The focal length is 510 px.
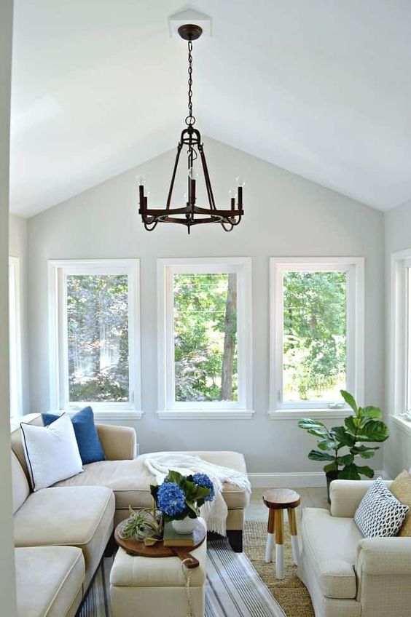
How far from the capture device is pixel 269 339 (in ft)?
15.5

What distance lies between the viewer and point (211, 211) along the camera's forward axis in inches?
96.1

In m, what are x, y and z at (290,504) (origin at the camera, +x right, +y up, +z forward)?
(0.52, -1.21, 3.13)

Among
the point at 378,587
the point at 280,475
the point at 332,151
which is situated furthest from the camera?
the point at 280,475

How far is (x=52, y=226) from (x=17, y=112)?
1952mm

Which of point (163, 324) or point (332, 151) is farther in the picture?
point (163, 324)

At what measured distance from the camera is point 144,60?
9.72ft

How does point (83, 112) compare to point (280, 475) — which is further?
point (280, 475)

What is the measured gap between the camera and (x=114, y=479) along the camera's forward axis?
3.66 metres

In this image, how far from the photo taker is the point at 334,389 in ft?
15.9

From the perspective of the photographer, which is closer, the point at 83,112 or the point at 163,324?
the point at 83,112

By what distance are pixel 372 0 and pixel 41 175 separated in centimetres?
279

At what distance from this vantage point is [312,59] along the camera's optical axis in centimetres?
255

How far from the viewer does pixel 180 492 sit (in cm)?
261

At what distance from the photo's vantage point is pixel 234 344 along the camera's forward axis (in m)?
4.85

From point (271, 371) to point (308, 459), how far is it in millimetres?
900

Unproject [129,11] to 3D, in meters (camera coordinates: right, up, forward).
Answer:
(-0.36, 1.41, 2.40)

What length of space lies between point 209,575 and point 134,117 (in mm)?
3164

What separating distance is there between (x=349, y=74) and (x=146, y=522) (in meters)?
2.59

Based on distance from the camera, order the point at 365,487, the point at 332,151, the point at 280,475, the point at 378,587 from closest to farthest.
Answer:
the point at 378,587 → the point at 365,487 → the point at 332,151 → the point at 280,475

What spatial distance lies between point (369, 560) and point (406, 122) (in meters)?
2.28

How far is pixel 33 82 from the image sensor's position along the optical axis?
105 inches

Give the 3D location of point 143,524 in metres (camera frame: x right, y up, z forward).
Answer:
(-0.34, -1.19, 2.79)
